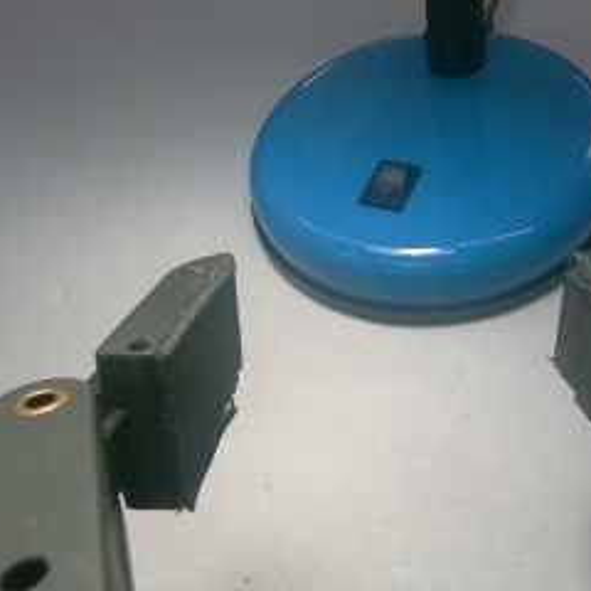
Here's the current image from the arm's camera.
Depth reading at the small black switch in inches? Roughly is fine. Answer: 7 inches
